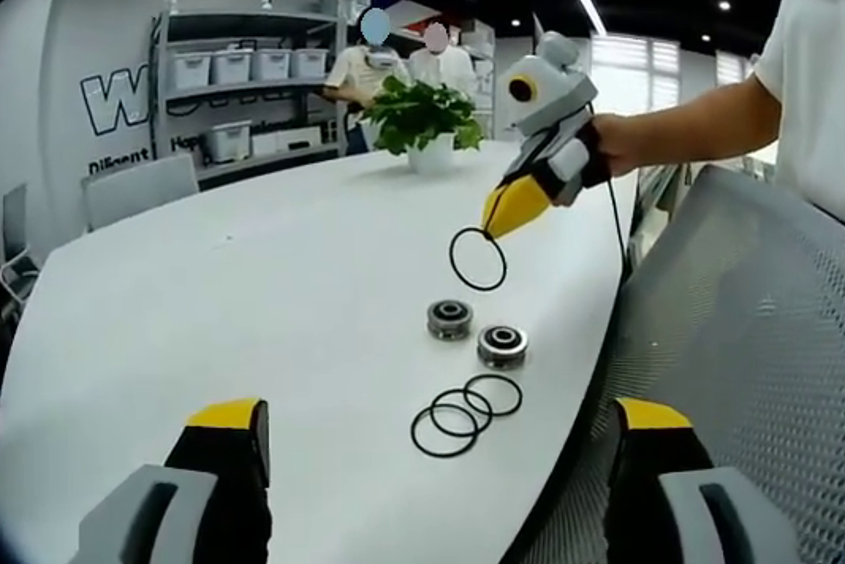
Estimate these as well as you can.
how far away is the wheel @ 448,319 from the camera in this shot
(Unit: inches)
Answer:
11.5 in
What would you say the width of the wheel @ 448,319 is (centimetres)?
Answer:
3.9 cm
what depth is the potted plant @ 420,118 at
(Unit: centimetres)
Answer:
90.4 cm
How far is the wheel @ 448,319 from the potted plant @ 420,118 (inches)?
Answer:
29.8 in
